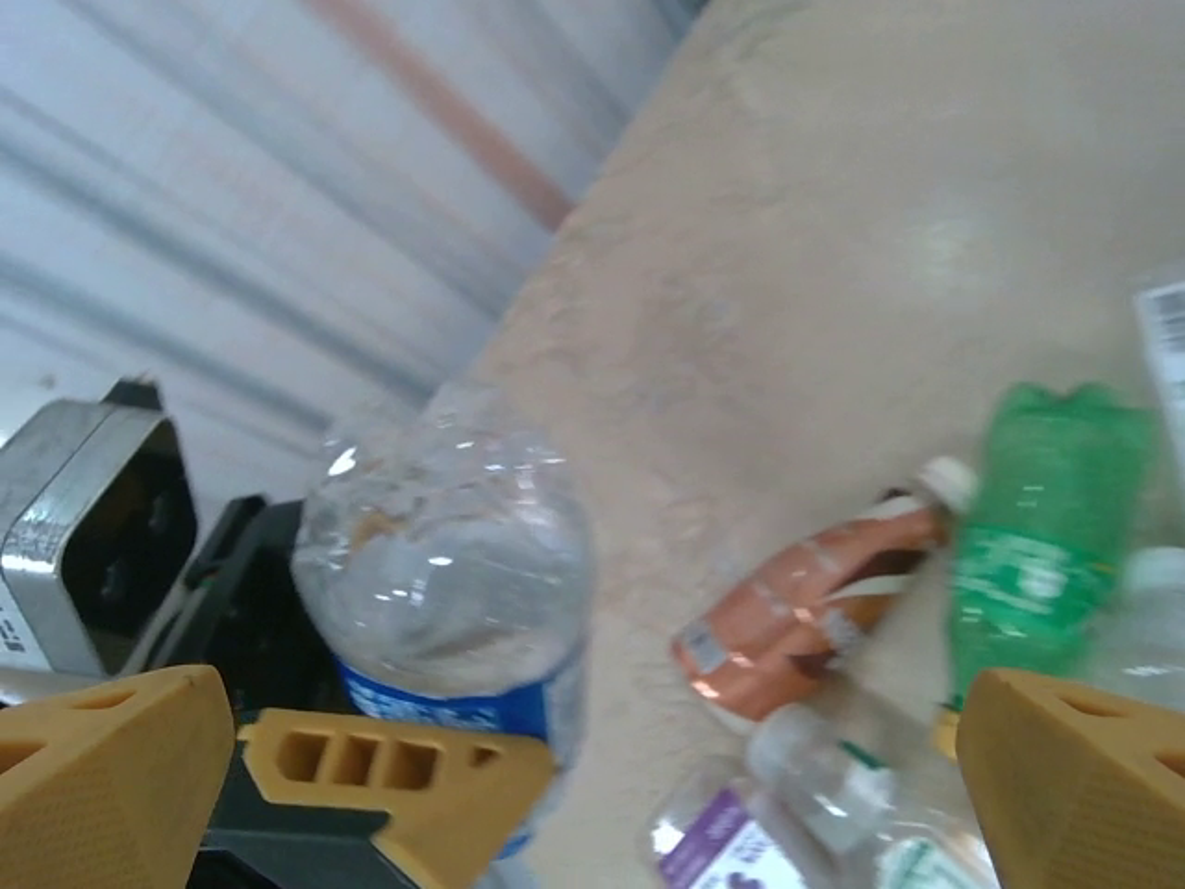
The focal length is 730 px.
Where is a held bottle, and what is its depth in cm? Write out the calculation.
Position in the image: (454, 576)
Endpoints: (295, 553), (592, 582)
Span in pixels = sqrt((592 - 295)^2 + (582 - 553)^2) = 298 px
Real span: about 6.5 cm
Depth = focal length * real span / span in pixels = 730 * 6.5 / 298 = 15.9 cm
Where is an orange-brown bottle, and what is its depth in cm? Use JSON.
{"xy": [815, 601], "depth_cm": 32.9}
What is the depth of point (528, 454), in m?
0.160
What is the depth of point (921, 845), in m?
0.262
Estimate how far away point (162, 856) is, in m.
0.082
